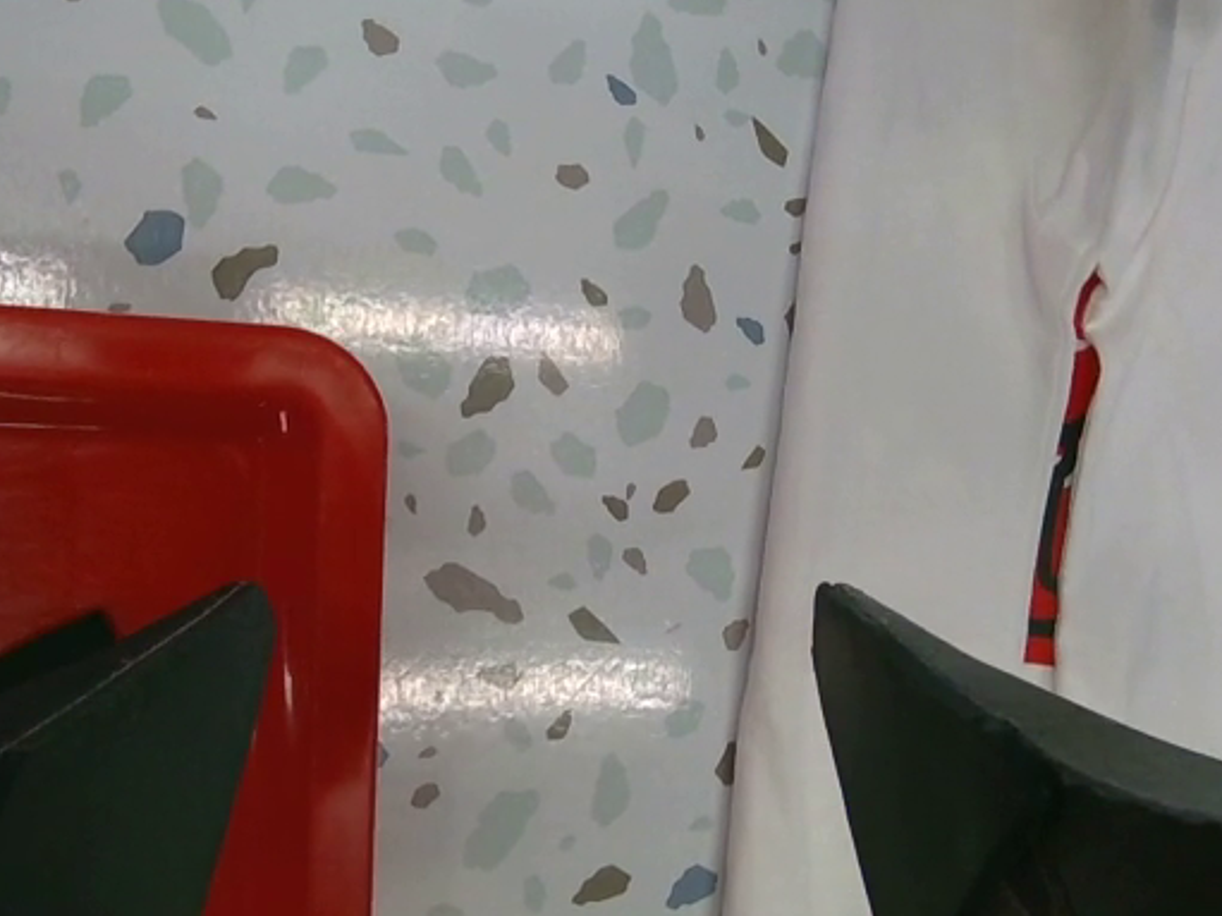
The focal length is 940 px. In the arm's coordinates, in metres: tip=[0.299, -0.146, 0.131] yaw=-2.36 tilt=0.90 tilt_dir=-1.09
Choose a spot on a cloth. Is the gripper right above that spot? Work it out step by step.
Cloth: at (1065, 106)
Spot straight below the gripper: (401, 536)
Gap right in the image ≈ 0.248 m
Gap up in the image ≈ 0.155 m
Image right, in the arm's axes = (cos(yaw), sin(yaw)) = (cos(-2.36), sin(-2.36)) = (-0.710, -0.704)
Image up, in the arm's axes = (-sin(yaw), cos(yaw)) = (0.704, -0.710)
Move = gap right · image right + gap up · image up = 0.248 · (-0.710, -0.704) + 0.155 · (0.704, -0.710) = (-0.067, -0.285) m
Goal = tip + move = (0.299, -0.146) + (-0.067, -0.285) = (0.232, -0.431) m
Length of the move = √((-0.067)² + (-0.285)²) = 0.293 m
Lined up (within 0.02 m)? 0.293 ≥ 0.02, so no
